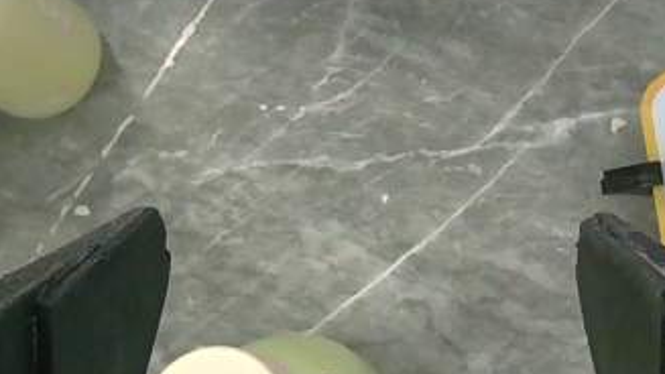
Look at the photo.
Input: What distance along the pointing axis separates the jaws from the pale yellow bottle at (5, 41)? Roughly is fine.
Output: That'd be 0.20 m.
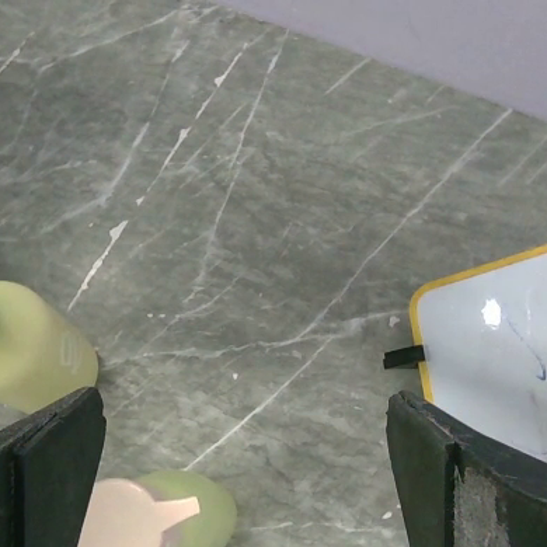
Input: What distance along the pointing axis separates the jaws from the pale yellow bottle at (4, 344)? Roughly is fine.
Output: That'd be 0.13 m.
